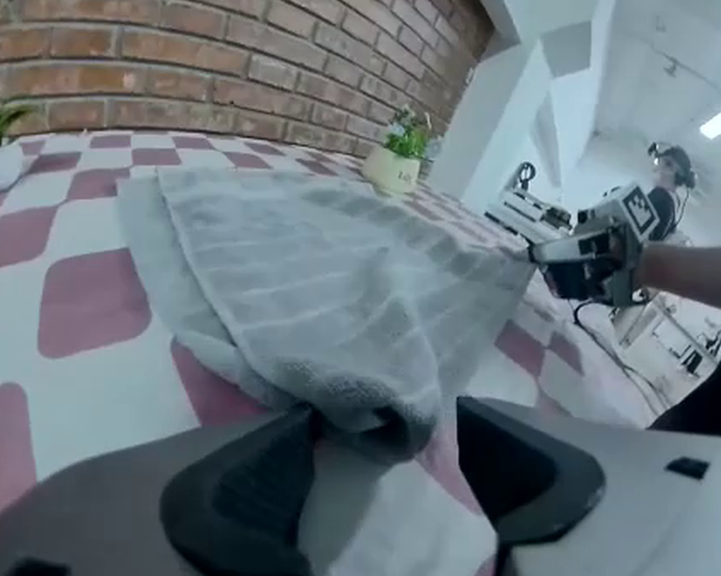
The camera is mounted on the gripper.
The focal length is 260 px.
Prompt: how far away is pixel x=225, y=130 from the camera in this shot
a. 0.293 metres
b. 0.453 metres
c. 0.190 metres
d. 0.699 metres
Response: b

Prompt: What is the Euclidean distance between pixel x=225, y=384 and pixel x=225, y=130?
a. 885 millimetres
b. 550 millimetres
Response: b

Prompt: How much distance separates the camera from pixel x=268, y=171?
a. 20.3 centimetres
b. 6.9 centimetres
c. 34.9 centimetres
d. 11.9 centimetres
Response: c

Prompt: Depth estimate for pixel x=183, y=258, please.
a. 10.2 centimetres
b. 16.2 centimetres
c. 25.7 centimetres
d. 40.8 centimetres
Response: b

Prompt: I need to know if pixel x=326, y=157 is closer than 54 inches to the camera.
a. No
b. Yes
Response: b

